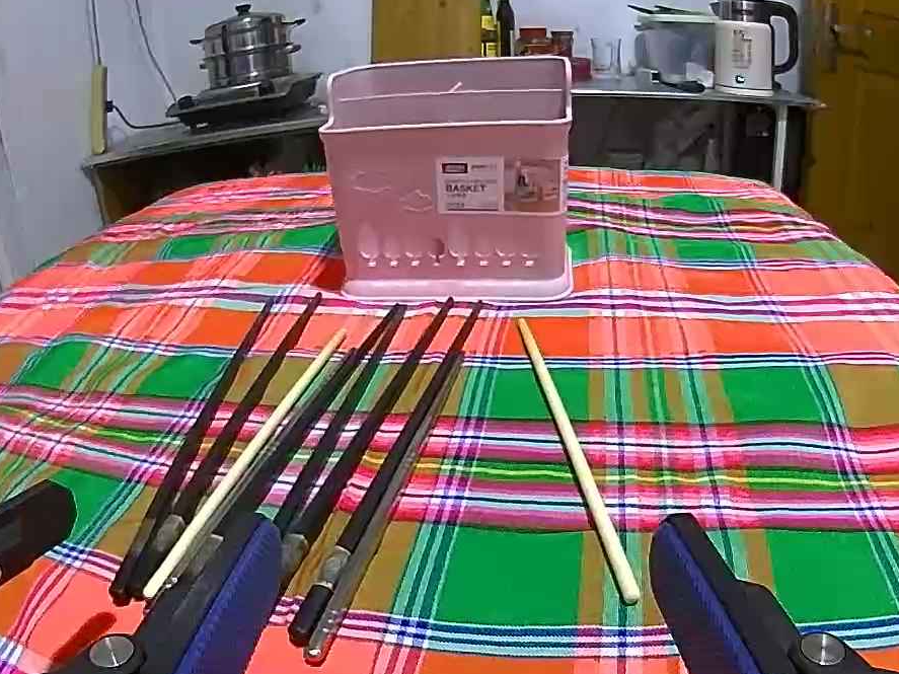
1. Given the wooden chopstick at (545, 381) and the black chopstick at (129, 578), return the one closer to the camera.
The black chopstick
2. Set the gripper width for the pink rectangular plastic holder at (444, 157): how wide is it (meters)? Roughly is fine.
Around 0.14 meters
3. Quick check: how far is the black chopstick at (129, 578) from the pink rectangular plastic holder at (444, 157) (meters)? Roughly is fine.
Around 0.27 meters
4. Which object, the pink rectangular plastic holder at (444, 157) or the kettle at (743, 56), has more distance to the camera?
The kettle
